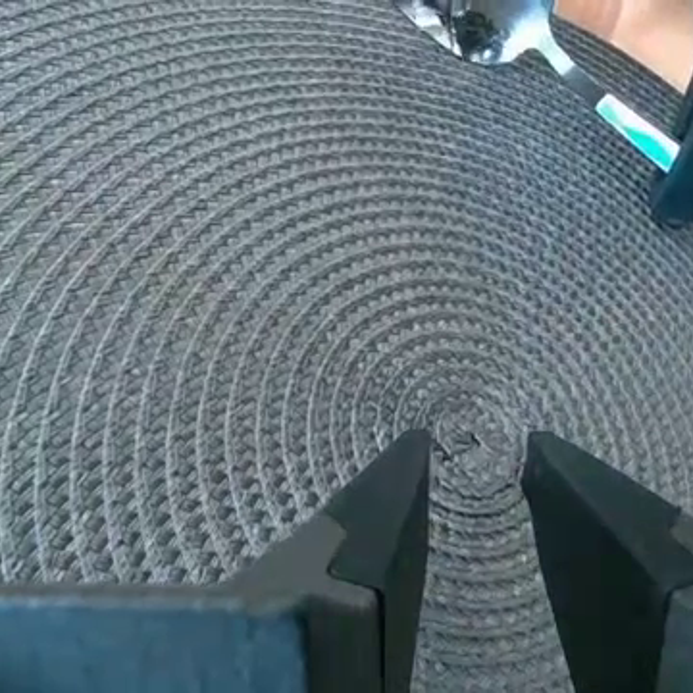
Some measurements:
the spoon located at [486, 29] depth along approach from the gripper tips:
14 centimeters
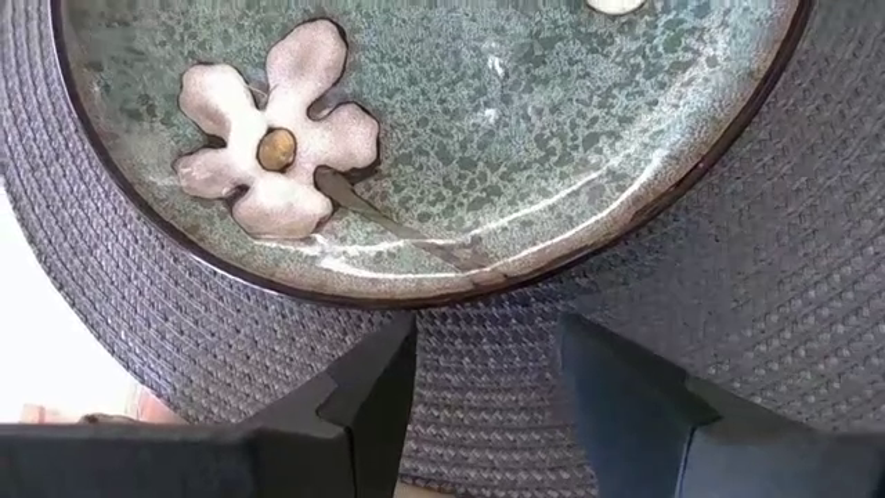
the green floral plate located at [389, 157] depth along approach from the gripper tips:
4 centimeters
